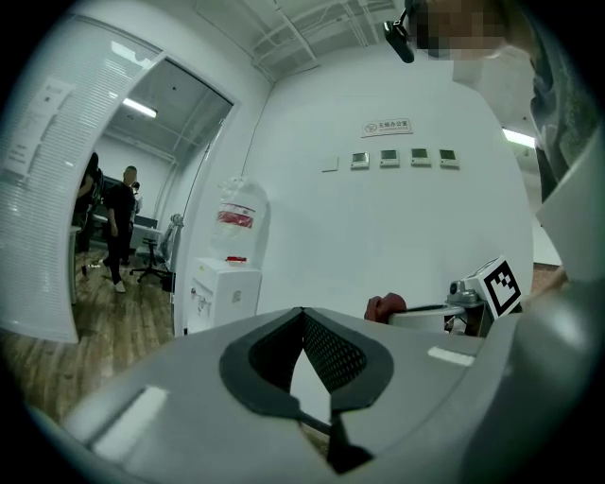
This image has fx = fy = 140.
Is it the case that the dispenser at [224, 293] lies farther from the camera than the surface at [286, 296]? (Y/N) N
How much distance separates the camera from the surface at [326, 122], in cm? 74.7 cm
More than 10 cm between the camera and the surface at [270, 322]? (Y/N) N
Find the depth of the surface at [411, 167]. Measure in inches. 18.9 in
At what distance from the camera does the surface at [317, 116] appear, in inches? 31.5 in
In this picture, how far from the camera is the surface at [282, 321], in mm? 81 mm
